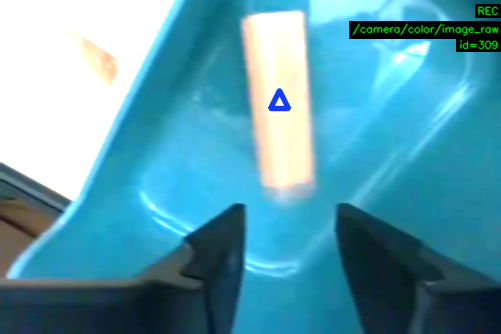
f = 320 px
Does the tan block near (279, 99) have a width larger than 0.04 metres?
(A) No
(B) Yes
A
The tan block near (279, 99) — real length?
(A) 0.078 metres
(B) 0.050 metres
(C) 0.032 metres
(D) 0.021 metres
A
